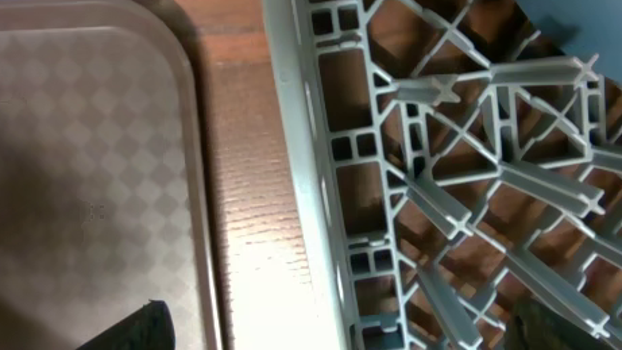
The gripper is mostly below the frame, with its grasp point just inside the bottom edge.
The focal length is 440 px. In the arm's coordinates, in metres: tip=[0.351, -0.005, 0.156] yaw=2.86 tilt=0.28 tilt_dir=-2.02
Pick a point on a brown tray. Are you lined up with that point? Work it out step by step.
Brown tray: pixel (55, 206)
Where the gripper would land: (324, 246)
Gap right in the image: about -0.155 m
Gap up in the image: about -0.006 m, after correcting for the viewing angle (in raw pixels, the point is above the landing spot)
Image right, in the arm's axes = (cos(yaw), sin(yaw)) = (cos(2.86), sin(2.86)) = (-0.961, 0.278)
Image up, in the arm's axes = (-sin(yaw), cos(yaw)) = (-0.278, -0.961)
Move = gap right * image right + gap up * image up = -0.155 * (-0.961, 0.278) + (-0.006) * (-0.278, -0.961) = (0.151, -0.037) m
New position = tip + move = (0.351, -0.005) + (0.151, -0.037) = (0.502, -0.042) m
Length of the move = sqrt(0.151^2 + (-0.037)^2) = 0.155 m
Lined up (within 0.02 m)? 0.155 >= 0.02, so no
